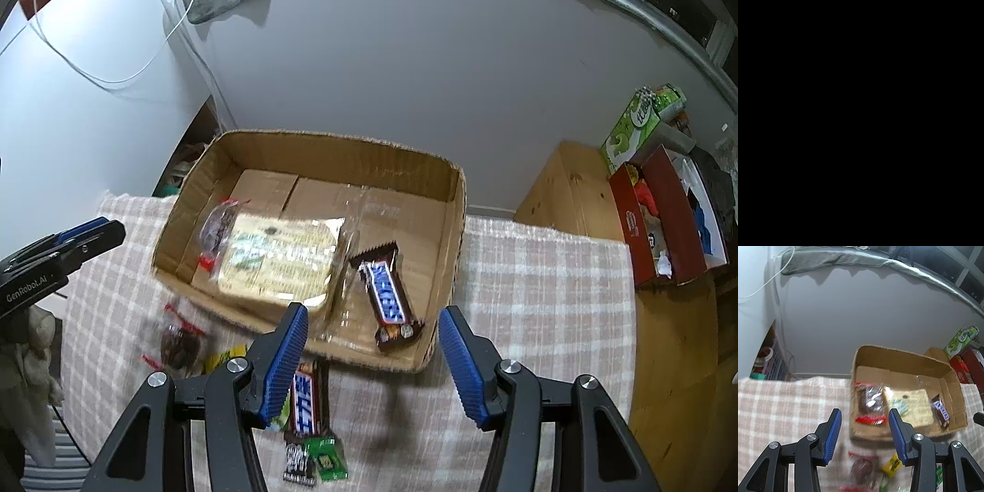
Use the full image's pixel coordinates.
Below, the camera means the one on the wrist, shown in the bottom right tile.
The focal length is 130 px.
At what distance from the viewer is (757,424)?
0.587ft

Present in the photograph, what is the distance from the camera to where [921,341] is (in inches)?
31.25

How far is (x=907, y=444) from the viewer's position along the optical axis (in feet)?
0.222

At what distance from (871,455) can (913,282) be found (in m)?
0.636

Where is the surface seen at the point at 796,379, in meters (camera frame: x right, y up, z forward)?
(-0.509, -0.081, 0.963)

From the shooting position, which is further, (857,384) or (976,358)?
(976,358)

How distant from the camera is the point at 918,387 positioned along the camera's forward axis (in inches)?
11.79

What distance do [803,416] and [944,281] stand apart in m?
1.041

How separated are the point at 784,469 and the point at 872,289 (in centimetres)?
60.2

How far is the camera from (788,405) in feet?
0.717

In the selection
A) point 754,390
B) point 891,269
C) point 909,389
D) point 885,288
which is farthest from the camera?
point 885,288

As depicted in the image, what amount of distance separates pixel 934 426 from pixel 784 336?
0.780 metres

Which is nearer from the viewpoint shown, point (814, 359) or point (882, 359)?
point (882, 359)

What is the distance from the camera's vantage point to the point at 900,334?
73.2 cm

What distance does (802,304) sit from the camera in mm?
509

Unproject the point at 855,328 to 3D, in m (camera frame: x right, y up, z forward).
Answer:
(-0.030, 0.211, 0.672)

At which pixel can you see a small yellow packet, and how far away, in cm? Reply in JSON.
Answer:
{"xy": [891, 466], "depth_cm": 18.5}

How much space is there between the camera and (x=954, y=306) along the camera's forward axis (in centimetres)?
54.4
